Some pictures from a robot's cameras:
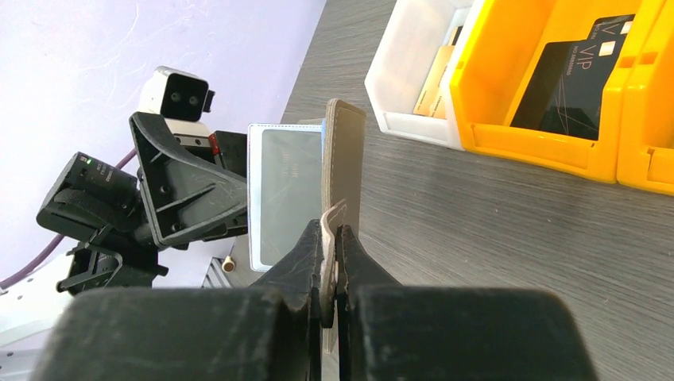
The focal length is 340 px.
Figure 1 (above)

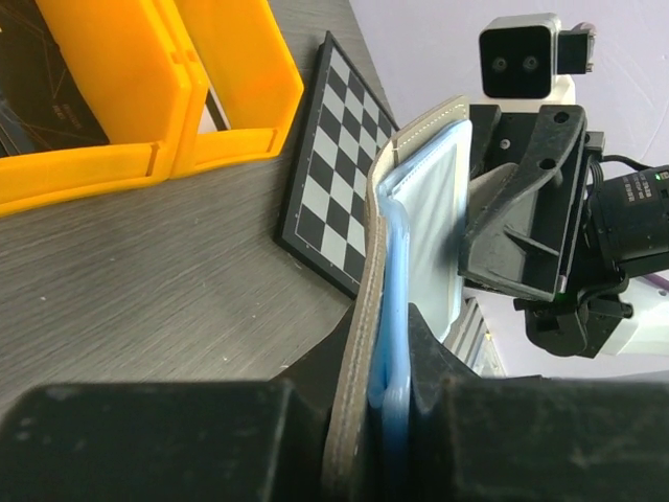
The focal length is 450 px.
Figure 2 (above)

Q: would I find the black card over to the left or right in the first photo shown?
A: Right
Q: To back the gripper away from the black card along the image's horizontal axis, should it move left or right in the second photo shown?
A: Right
